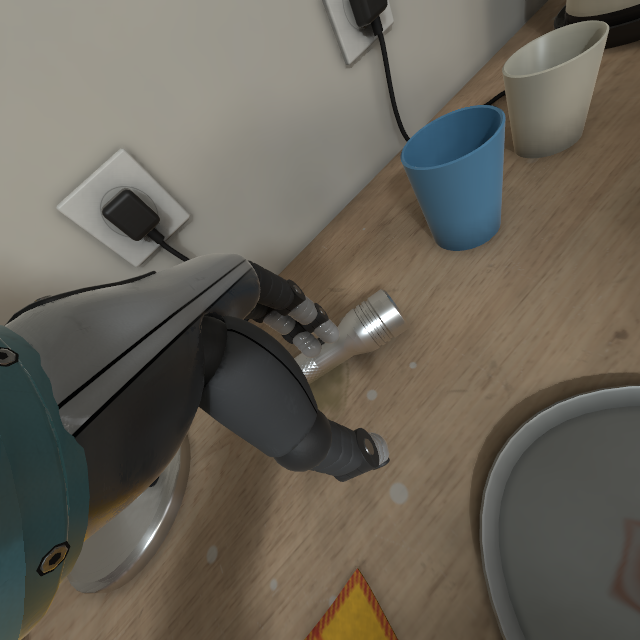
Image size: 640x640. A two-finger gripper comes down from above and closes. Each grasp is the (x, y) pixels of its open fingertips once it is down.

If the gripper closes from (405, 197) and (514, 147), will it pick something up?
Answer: Yes

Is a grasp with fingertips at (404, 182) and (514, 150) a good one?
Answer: Yes

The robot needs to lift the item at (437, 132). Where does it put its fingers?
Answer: [[403, 188], [513, 147]]

